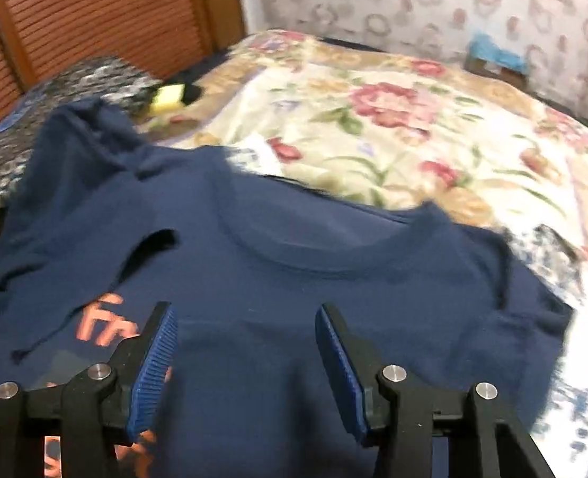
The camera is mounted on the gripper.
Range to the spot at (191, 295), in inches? It's about 7.3 in away.
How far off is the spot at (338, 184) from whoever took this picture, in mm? Estimated at 612 mm.
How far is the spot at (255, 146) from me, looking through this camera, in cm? Roughly 67.9 cm.
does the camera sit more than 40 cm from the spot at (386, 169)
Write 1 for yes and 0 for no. 1
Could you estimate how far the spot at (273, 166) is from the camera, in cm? Somewhere near 63.0 cm.
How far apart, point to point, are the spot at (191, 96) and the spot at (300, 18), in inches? Just about 59.5 in.
